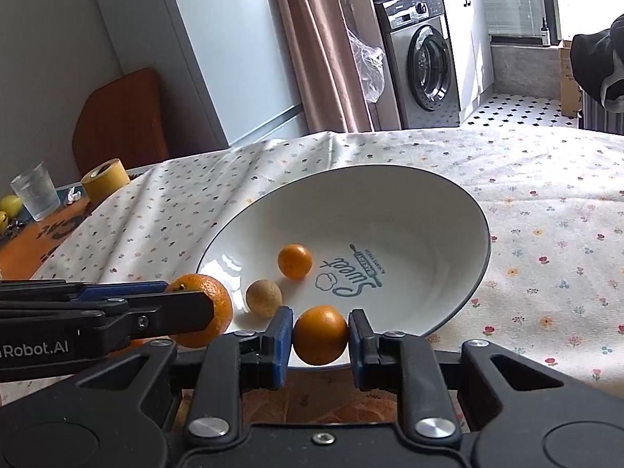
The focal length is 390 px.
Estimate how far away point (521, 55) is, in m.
2.200
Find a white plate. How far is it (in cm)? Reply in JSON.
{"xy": [480, 214], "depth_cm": 24.4}
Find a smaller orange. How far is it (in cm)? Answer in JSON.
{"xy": [321, 334], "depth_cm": 12.5}
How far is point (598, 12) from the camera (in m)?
1.749
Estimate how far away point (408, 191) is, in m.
0.309
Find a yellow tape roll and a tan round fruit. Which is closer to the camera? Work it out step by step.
Yellow tape roll: pixel (106, 179), depth ≈ 55.0 cm
Tan round fruit: pixel (263, 297), depth ≈ 25.4 cm
Comparison: 25.4 < 55.0
Closer: tan round fruit
